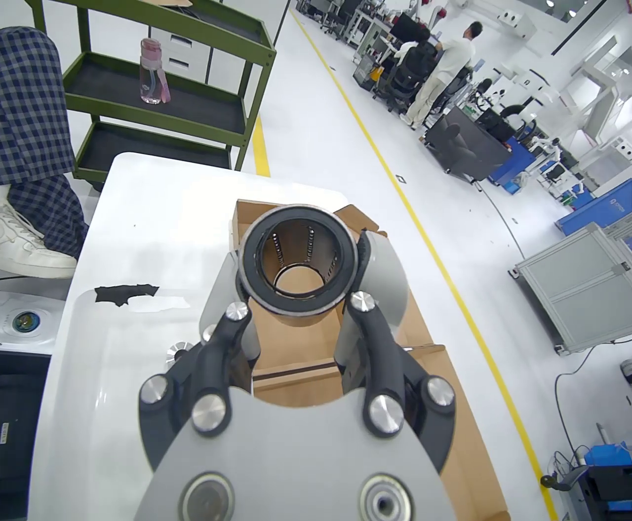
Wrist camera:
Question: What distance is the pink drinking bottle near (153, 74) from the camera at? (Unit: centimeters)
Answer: 81.0 centimeters

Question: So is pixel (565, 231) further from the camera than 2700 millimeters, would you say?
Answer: yep

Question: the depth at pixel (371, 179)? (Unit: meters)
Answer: 2.059 meters

